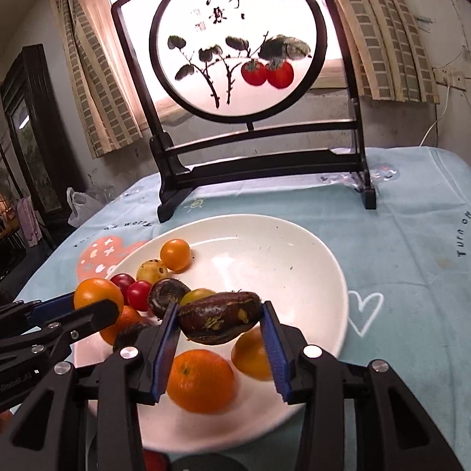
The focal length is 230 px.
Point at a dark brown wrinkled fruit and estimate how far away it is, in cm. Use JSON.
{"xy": [219, 317], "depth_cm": 10.1}
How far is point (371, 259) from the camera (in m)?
0.21
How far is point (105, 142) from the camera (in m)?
0.91
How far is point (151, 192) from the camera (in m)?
0.55
